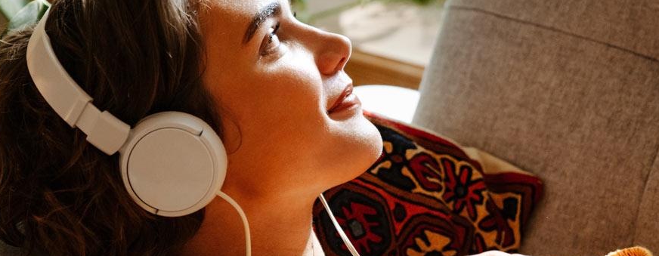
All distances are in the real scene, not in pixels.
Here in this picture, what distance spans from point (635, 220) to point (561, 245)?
92 millimetres

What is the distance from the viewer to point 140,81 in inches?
38.8

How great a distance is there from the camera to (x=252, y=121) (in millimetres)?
1018

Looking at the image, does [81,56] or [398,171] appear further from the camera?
[398,171]

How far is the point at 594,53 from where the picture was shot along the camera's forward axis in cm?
129

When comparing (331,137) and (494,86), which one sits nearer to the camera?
(331,137)

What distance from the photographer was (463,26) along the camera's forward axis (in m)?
1.39

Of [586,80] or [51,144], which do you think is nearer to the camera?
[51,144]

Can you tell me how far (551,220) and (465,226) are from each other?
10 cm

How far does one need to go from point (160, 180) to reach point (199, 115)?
0.29ft

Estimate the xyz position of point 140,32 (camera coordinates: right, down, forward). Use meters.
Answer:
(-0.18, -0.09, 0.99)

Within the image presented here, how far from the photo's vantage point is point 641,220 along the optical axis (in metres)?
1.24

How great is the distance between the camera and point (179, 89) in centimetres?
100

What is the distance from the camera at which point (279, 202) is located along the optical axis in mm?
1067

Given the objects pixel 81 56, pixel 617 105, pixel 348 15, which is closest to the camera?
pixel 81 56

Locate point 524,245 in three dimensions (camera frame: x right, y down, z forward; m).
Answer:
(0.24, 0.15, 1.32)

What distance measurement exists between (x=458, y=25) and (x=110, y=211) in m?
0.57

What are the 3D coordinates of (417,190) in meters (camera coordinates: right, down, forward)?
(0.11, 0.08, 1.27)

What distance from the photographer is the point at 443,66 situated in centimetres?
139

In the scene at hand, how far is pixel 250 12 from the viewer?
1.03 m

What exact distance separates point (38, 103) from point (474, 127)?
0.58 meters

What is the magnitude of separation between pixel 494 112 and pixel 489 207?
131mm

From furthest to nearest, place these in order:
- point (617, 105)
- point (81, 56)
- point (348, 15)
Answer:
point (348, 15) → point (617, 105) → point (81, 56)
